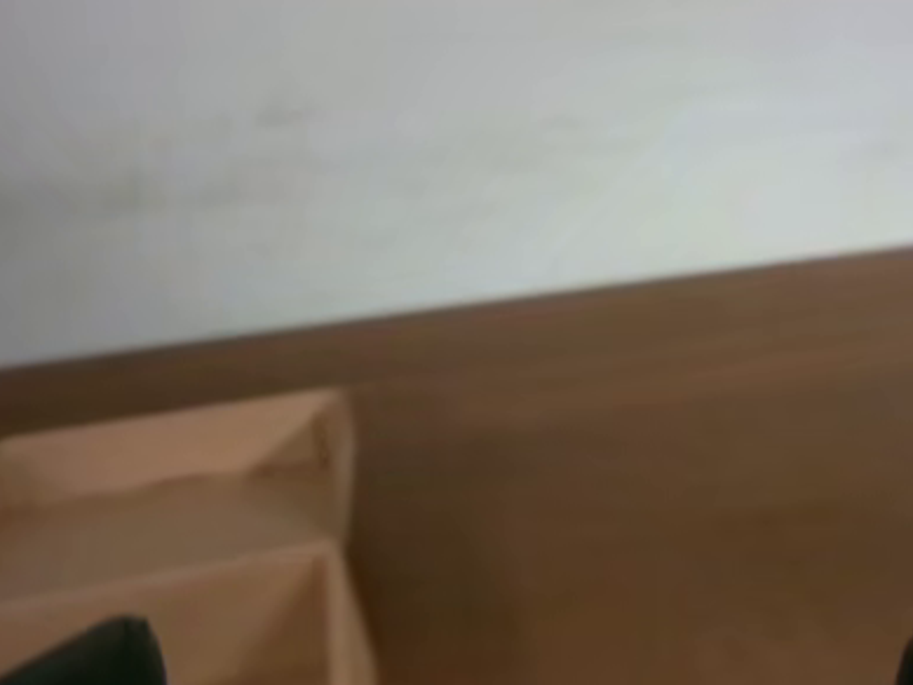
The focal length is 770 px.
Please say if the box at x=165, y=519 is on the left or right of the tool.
left
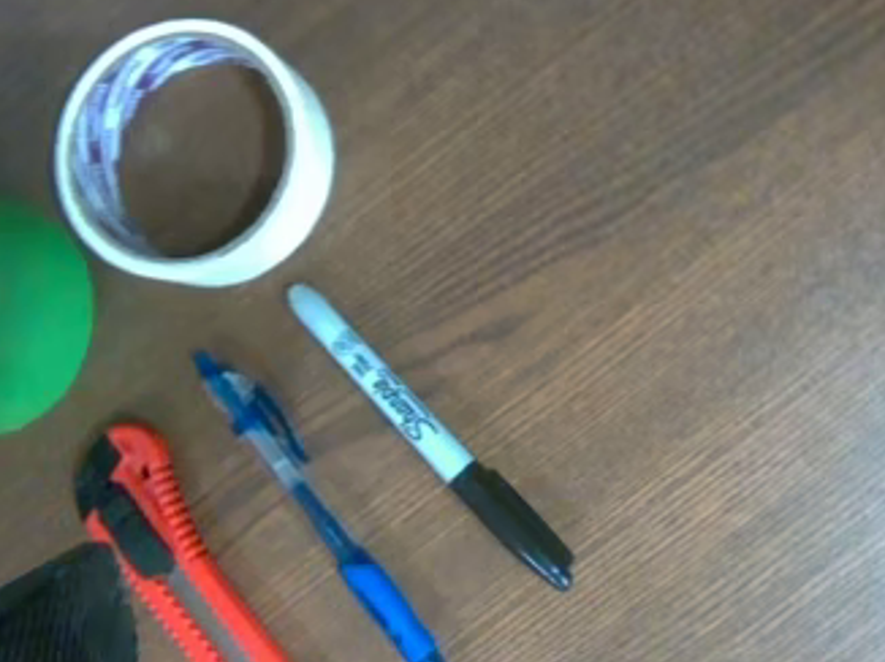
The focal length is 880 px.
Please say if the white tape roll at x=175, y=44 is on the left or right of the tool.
left
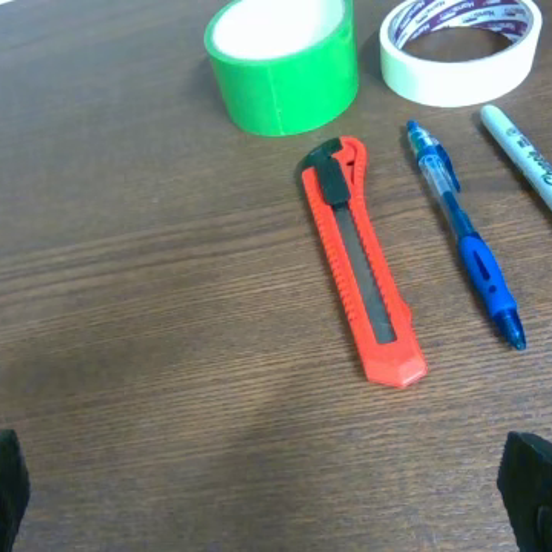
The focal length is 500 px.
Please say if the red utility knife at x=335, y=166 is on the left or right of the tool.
right
